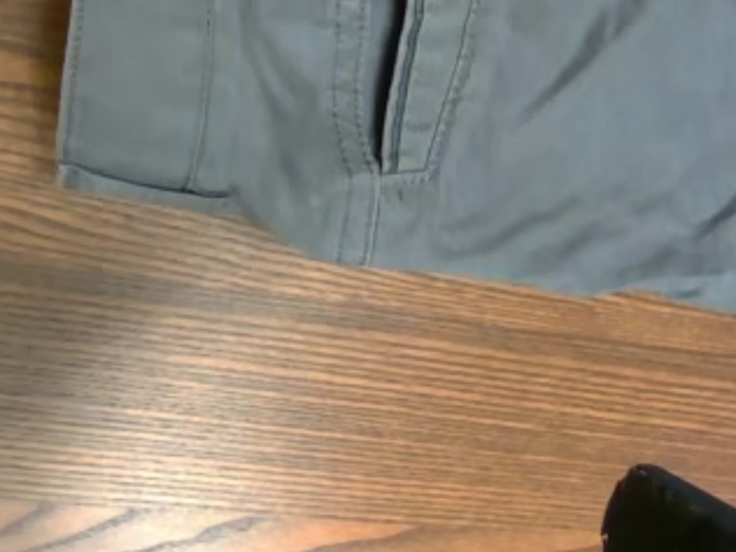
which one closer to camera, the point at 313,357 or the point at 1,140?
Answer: The point at 1,140.
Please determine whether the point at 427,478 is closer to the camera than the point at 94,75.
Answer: No.
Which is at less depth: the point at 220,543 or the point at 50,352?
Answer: The point at 50,352.
